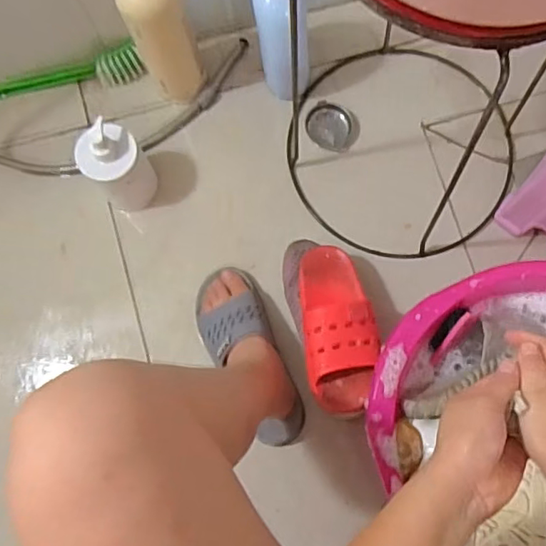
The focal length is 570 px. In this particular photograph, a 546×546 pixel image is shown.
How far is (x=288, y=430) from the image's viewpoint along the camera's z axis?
0.757m

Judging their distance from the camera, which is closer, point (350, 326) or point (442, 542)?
point (442, 542)

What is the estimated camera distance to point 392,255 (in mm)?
841

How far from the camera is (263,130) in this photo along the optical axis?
0.921 metres

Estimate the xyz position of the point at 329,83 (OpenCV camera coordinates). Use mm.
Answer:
(93, -300, 927)

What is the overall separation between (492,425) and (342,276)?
0.425 metres

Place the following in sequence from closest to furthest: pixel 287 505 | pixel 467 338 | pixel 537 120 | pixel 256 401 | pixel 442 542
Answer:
pixel 442 542 < pixel 256 401 < pixel 467 338 < pixel 287 505 < pixel 537 120

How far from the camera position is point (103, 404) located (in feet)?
1.136

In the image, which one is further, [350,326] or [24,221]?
[24,221]

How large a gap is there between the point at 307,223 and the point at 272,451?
0.341 meters

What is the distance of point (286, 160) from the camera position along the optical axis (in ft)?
2.970

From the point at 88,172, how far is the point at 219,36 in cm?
33.3

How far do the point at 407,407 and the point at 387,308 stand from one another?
0.765 ft

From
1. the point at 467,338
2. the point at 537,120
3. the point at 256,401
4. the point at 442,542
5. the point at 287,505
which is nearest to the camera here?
the point at 442,542

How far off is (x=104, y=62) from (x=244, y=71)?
219mm

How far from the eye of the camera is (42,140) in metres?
0.954

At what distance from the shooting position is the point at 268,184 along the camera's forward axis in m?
0.898

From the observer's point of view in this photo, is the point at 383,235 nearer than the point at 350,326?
No

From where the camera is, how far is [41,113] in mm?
973

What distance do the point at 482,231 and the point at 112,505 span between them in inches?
27.55

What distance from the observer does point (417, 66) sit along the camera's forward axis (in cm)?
91.3

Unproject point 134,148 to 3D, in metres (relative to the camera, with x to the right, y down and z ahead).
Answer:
(-0.185, -0.167, 0.818)

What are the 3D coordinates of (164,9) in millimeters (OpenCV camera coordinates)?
(-136, -339, 789)
